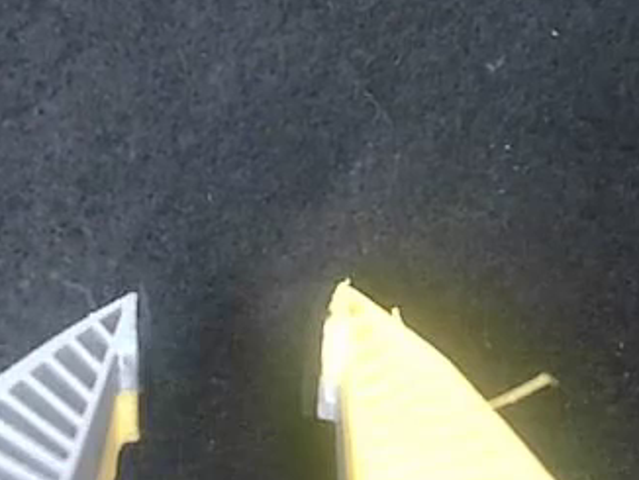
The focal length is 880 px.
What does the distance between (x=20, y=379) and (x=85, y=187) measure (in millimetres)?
48

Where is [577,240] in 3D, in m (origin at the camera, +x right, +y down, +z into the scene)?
(0.046, 0.000, 0.162)

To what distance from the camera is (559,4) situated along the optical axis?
0.522 ft

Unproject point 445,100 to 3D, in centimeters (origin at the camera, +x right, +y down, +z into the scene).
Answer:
(2.2, -2.5, 15.7)

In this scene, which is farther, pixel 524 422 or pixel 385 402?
pixel 524 422

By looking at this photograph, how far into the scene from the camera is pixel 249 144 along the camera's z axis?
151 millimetres

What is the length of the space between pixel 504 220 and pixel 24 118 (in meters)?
0.085

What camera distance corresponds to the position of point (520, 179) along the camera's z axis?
0.160m

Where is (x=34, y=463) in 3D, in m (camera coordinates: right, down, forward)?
(-0.030, 0.024, 0.094)

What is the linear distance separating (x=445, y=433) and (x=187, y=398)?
6.1 centimetres

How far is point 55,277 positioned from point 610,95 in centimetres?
10.3

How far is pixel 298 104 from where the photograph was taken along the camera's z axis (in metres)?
0.152

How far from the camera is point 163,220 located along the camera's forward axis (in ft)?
0.492

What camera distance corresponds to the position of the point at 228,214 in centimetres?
15.2

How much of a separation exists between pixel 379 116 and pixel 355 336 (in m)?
0.046

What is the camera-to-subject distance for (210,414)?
0.153 metres

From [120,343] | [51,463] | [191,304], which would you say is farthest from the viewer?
[191,304]

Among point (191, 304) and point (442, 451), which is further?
point (191, 304)

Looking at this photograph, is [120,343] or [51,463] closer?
[51,463]

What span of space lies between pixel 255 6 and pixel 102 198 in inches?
1.65

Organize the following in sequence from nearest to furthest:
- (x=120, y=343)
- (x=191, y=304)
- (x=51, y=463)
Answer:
(x=51, y=463), (x=120, y=343), (x=191, y=304)

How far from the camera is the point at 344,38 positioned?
0.153 meters

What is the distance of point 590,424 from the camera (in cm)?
16.5
